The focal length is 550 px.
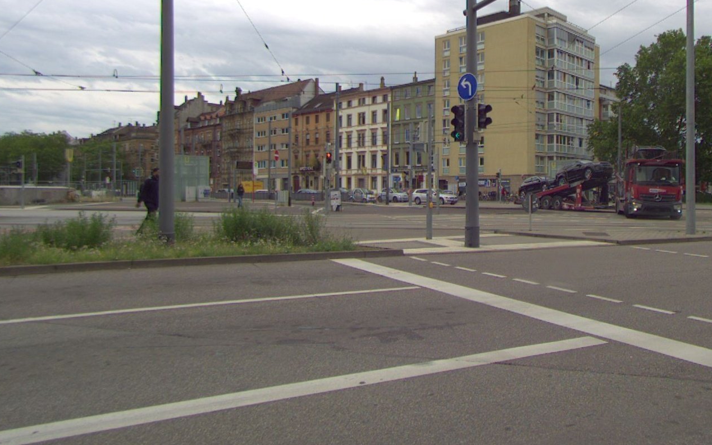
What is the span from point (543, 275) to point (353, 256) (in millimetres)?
3502

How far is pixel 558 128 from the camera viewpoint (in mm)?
70052

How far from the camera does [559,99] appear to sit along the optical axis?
2761 inches

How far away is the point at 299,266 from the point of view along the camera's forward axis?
362 inches

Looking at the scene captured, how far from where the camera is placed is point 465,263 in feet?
31.5

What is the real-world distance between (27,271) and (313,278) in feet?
13.4

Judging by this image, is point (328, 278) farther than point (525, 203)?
No

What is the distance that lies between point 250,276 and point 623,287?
17.4 feet

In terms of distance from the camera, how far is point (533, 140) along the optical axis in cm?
6879

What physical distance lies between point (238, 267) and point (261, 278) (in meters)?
1.07

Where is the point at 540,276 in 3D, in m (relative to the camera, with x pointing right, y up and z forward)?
(2.84, -0.81, 8.33)

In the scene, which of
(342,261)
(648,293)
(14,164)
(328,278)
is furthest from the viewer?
(14,164)

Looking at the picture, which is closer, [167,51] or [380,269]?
[380,269]

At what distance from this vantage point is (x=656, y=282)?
7.88 meters

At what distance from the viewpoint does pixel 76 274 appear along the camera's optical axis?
8.41 meters

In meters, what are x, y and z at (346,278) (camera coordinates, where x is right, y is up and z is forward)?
(-0.12, -0.78, 8.21)

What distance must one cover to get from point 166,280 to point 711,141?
7664cm

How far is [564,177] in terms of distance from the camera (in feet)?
126

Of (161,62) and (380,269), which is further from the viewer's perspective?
(161,62)

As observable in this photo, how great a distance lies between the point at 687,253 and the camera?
434 inches

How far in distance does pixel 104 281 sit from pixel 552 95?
228 ft

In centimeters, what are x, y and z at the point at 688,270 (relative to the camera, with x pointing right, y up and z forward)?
(563, -80, 887)

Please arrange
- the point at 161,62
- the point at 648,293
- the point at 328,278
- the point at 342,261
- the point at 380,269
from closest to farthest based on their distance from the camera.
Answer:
the point at 648,293, the point at 328,278, the point at 380,269, the point at 342,261, the point at 161,62
